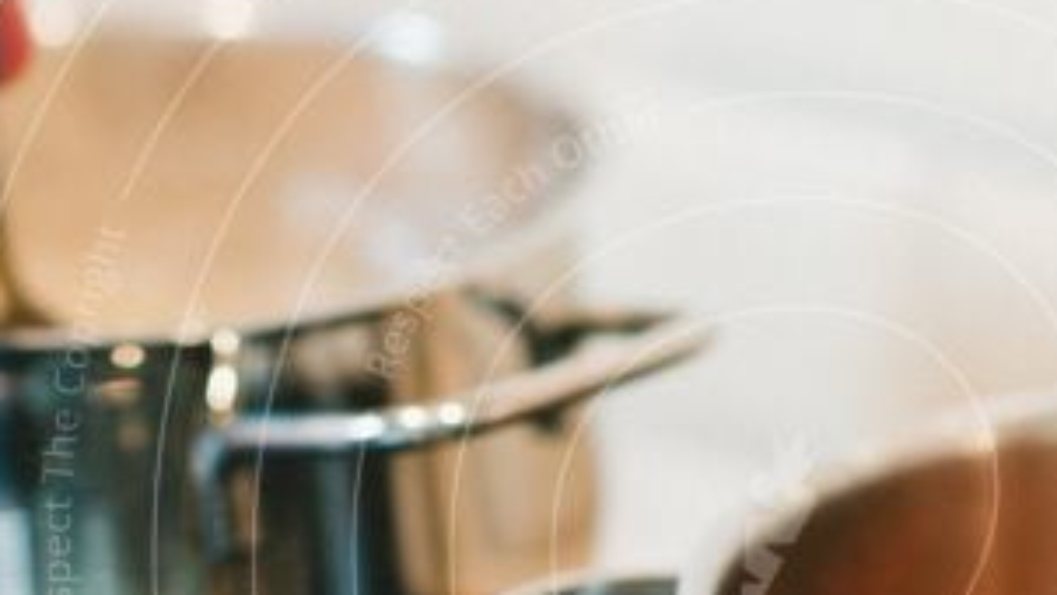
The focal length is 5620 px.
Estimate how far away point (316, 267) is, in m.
1.292
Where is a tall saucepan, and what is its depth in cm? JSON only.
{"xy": [127, 428], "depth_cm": 112.6}
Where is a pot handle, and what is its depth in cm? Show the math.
Position in the image: (484, 404)
Opposite edges: (215, 453), (712, 330)
Size in pixels = sqrt((712 - 215)^2 + (453 - 330)^2) = 512 px
True size: about 10.3 cm
Depth = focal length * true size / size in pixels = 5620 * 10.3 / 512 = 113.1 cm
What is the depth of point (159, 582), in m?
1.145
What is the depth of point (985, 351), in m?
1.299
